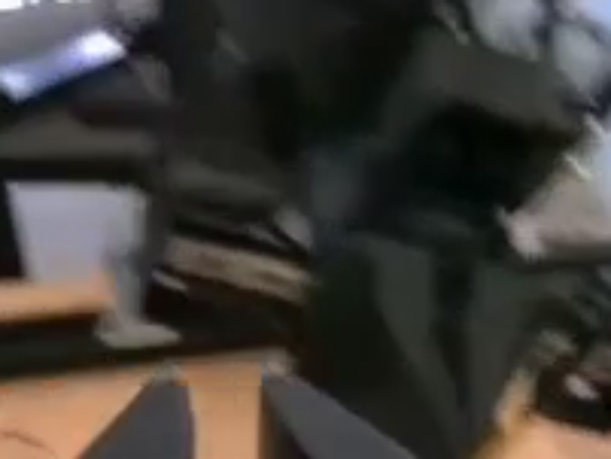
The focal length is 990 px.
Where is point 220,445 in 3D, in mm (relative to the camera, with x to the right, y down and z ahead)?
(-52, 127, 577)

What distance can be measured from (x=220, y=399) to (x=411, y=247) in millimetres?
330

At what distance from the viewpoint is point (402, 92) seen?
0.33 m

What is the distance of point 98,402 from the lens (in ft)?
2.06

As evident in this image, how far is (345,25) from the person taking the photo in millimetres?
372

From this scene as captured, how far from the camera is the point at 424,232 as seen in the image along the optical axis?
331 millimetres

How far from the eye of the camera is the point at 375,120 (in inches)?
14.08

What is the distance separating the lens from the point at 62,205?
113.8cm

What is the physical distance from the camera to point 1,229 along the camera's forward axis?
111.3 cm

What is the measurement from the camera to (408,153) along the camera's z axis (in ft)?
1.09

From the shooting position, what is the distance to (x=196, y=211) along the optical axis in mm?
330

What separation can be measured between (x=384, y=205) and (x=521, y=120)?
0.05 metres

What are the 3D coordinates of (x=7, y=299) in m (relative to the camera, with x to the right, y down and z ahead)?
(-0.241, 0.057, 0.769)

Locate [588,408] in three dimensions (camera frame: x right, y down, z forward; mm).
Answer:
(96, 63, 368)
